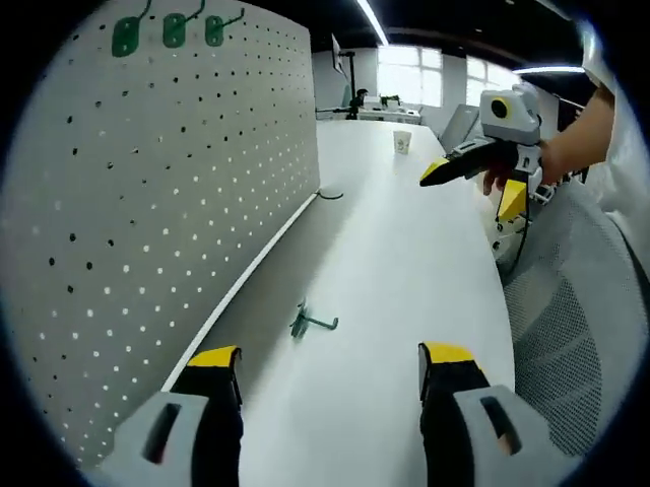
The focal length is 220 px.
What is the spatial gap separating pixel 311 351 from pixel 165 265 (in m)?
0.164

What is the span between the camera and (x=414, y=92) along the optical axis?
4001 mm

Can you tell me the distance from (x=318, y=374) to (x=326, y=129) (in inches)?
53.23

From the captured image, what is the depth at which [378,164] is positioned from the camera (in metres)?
0.609

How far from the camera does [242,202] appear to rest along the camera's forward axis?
245mm

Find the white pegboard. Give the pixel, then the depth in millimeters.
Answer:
(173, 203), 152 millimeters

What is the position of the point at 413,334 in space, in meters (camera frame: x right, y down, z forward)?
(0.090, 0.091, 0.202)

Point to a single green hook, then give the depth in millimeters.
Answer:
(304, 321), 224 millimeters

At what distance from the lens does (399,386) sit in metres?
0.161

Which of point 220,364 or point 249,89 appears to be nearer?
point 220,364

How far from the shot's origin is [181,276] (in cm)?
17.4

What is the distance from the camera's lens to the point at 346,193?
458 millimetres

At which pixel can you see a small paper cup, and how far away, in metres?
(402, 142), 0.688 metres

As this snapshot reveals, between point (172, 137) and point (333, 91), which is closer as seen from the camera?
point (172, 137)

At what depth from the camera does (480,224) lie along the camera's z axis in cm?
34.6

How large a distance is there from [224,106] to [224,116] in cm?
1.2

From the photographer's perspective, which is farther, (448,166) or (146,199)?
(448,166)

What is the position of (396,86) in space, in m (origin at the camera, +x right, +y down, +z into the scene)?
(1.677, -3.989, 3.998)

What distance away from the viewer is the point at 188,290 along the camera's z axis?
18.5 centimetres

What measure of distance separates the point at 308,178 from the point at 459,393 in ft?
1.344

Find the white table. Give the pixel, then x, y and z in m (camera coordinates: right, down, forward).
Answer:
(406, 264), at (0.107, 0.022, 0.282)
